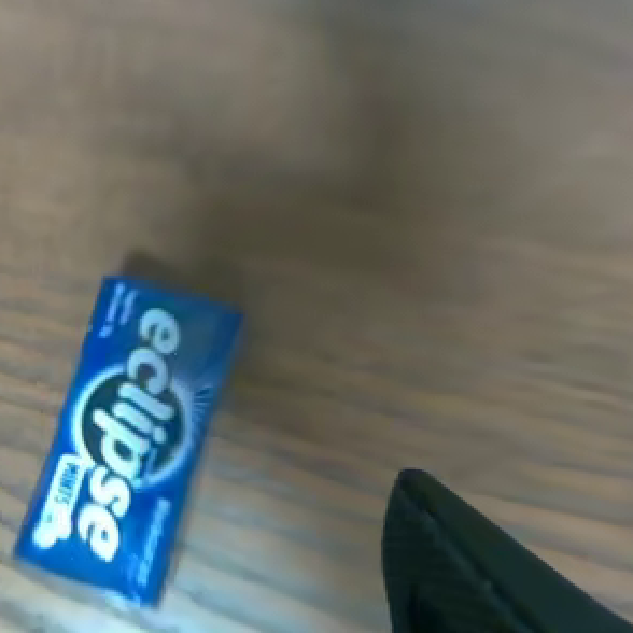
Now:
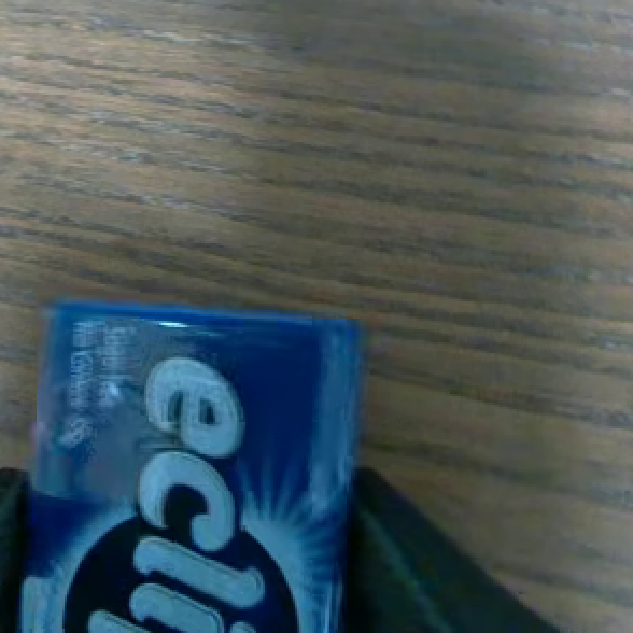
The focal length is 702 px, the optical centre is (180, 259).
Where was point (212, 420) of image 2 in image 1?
[166, 337]
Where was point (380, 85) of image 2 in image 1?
[273, 201]
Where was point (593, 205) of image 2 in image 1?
[370, 268]
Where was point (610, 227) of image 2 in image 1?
[378, 279]
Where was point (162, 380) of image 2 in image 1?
[148, 316]
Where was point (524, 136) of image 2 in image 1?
[341, 232]
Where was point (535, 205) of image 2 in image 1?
[343, 266]
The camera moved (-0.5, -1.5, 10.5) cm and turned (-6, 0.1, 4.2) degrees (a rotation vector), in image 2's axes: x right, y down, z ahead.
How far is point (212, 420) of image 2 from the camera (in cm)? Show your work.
Match in image 1: (166, 337)
Lens distortion: small
Corrected for the turn = (166, 337) rotated by (6, -0.1, -4.2) degrees = (168, 264)
Shift in y = 264 - 420 = -156 px
Pixels from centre = 264 - 259 = 5 px
Depth = (focal length * move down - pixels from centre * move ahead) / shift = (702 * (-1.5) - 5 * 10.5) / (-156) = (-1053 - 52.5) / (-156) = -1105.5 / (-156) = 7.1 cm
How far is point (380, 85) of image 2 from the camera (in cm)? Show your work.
Match in image 1: (273, 201)
Lens distortion: small
Corrected for the turn = (273, 201) rotated by (6, -0.1, -4.2) degrees = (266, 119)
Shift in x = 266 - 380 = -114 px
Pixels from centre = 266 - 180 = 86 px
Depth = (focal length * move right - pixels from centre * move ahead) / shift = (702 * (-0.5) - 86 * 10.5) / (-114) = (-351 - 903) / (-114) = -1254 / (-114) = 11.0 cm
